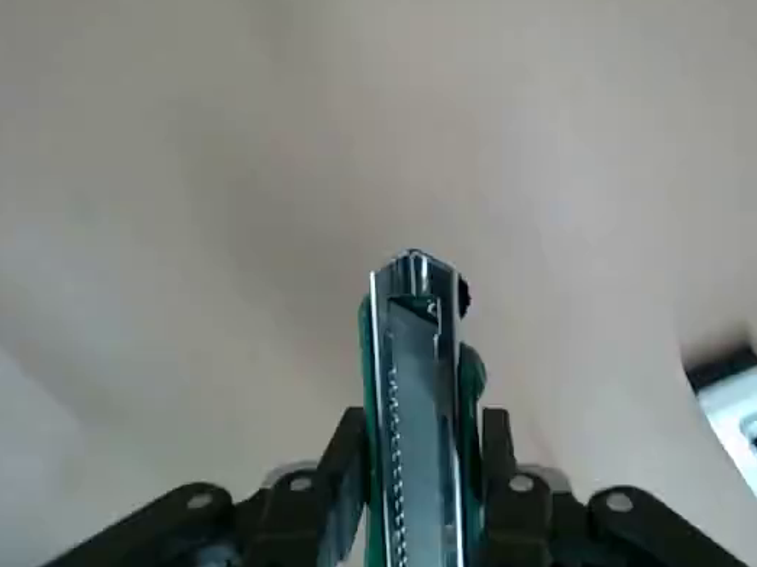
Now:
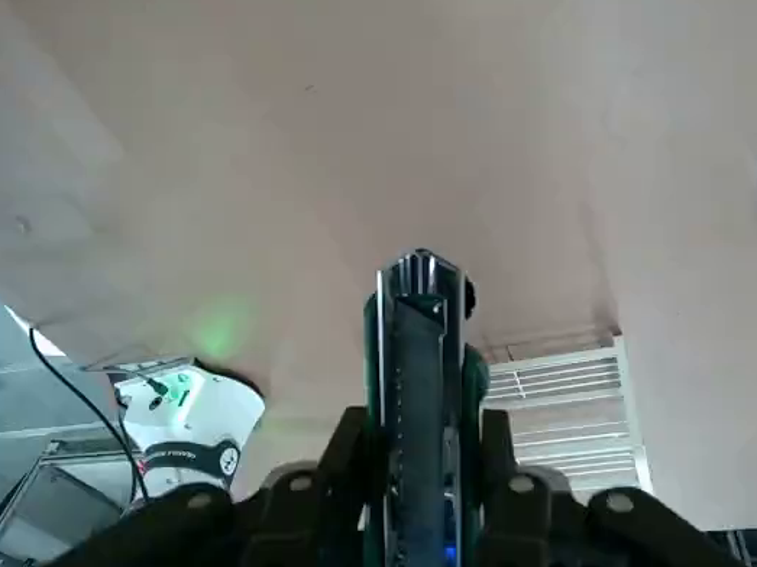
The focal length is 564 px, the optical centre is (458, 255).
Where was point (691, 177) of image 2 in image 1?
[622, 386]
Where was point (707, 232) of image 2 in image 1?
[648, 428]
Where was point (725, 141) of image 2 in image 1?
[648, 356]
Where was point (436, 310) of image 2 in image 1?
moved
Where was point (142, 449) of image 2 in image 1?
out of view
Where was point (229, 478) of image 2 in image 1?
out of view
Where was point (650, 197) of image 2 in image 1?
[588, 406]
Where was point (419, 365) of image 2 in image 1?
moved
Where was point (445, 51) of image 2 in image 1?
hidden
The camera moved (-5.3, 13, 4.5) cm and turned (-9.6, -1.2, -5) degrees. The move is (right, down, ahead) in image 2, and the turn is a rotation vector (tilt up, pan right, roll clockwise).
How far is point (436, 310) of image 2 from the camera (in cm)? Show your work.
Same point in image 1: it moved, so can't triangulate
Depth by eye: about 14.2 cm
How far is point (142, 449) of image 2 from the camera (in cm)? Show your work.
Same point in image 1: out of view, so can't triangulate
Depth by eye: about 72.3 cm
